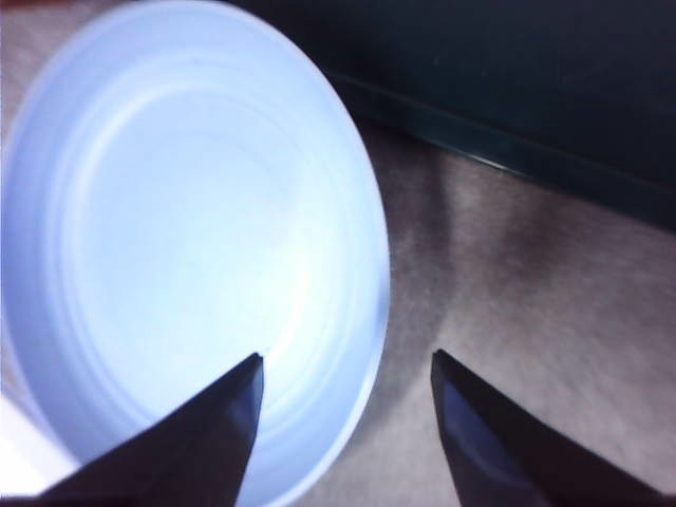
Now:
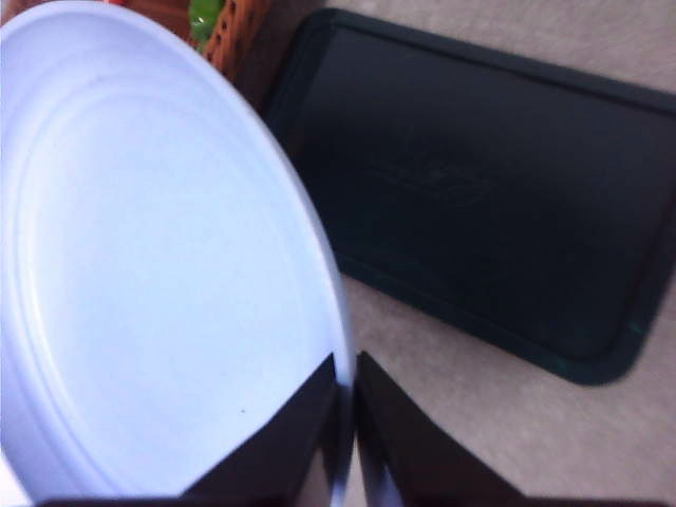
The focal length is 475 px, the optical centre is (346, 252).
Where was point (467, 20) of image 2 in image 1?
out of view
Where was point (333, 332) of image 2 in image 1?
moved
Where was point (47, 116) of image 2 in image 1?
out of view
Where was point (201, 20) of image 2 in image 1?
out of view
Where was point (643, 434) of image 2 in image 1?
out of view
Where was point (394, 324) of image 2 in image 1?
[404, 180]
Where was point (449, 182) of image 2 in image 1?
out of view
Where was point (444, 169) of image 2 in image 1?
out of view
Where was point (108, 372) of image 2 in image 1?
out of view
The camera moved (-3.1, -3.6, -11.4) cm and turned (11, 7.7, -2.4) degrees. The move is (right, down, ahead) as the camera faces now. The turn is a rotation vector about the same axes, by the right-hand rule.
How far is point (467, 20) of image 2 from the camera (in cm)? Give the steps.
In image 1: out of view, so can't triangulate
Estimated depth: about 30.6 cm
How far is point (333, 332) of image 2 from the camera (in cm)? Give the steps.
In image 1: it moved, so can't triangulate
Estimated depth: about 10.0 cm
